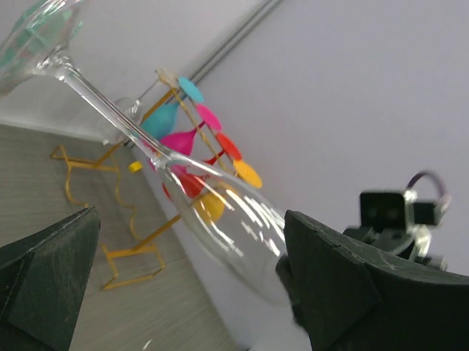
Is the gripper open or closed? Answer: The gripper is open.
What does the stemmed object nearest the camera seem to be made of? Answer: Clear glass or plastic
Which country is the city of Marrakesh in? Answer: Marrakesh is in Morocco.
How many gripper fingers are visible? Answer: Two gripper fingers are visible.
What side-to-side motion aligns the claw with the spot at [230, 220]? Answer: Right by 0.024m.
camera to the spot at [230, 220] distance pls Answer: 0.192m.
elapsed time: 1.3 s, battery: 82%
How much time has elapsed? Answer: 1.3 seconds have elapsed.
